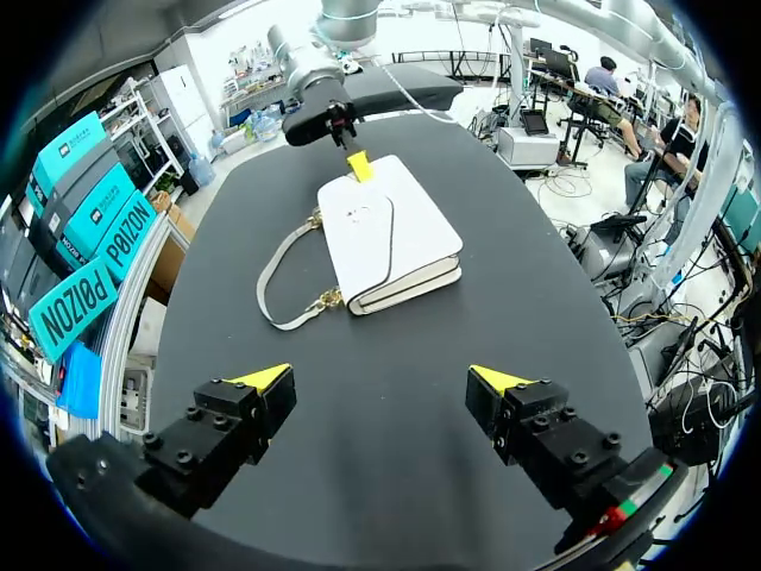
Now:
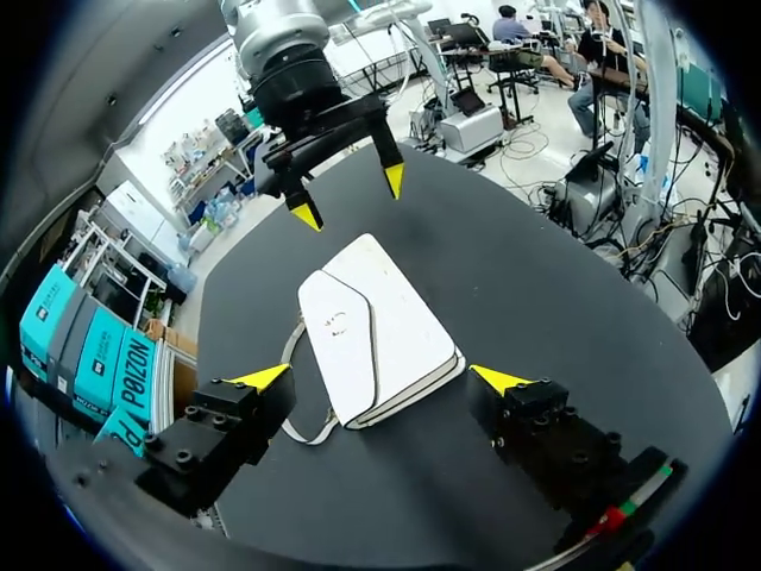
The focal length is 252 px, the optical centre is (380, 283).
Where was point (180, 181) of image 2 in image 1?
[235, 83]
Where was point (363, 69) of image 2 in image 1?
[451, 52]
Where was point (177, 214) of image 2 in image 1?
[220, 112]
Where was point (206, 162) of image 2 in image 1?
[267, 75]
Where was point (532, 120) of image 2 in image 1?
[584, 167]
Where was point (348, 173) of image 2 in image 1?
[402, 128]
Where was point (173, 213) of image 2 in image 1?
[216, 110]
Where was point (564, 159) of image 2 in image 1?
[596, 213]
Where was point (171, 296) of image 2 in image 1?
[184, 185]
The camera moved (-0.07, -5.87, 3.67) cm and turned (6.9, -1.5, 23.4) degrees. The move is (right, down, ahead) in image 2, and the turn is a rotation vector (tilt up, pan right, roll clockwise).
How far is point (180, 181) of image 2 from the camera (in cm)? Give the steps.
Same point in image 1: (235, 83)
Lens distortion: too large to triangulate
Estimated depth ≈ 334.2 cm
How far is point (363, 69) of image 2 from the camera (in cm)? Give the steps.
Same point in image 1: (451, 52)
Lens distortion: too large to triangulate
Estimated depth ≈ 336.7 cm
